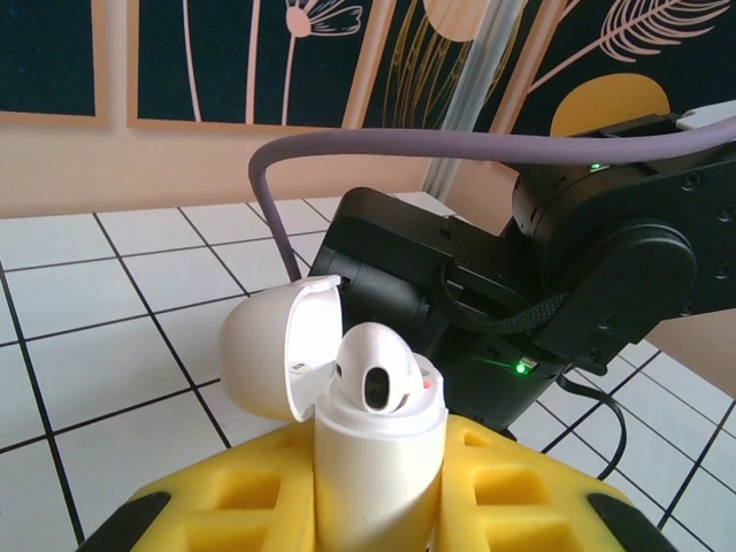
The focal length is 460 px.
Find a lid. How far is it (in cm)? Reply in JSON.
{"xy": [276, 351], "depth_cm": 6.6}
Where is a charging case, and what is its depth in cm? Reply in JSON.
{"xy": [380, 443], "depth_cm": 6.3}
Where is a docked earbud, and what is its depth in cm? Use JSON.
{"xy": [380, 370], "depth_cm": 6.6}
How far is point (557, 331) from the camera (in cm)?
16.6
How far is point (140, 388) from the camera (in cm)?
35.6
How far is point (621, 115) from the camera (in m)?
0.692
